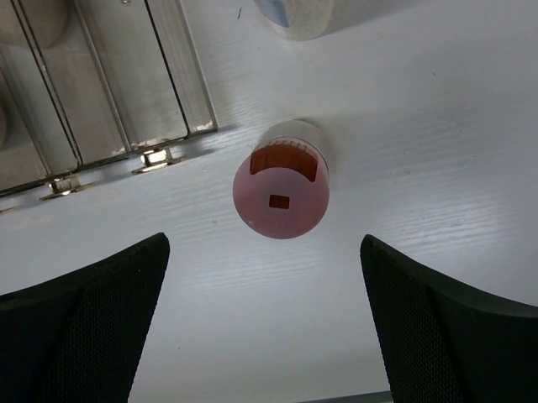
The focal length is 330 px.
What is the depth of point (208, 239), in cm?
28.5
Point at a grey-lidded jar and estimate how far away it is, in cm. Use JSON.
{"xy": [293, 15], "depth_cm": 17.7}
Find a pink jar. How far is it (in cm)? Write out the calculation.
Location: (280, 191)
Edges: (234, 179), (329, 179)
Apparent size = 329 - 234 = 95 px
Physical size: about 4.6 cm
Distance from the camera = focal length * physical size / apparent size = 330 * 4.6 / 95 = 16.0 cm
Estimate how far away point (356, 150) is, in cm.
25.1
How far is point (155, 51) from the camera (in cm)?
25.0
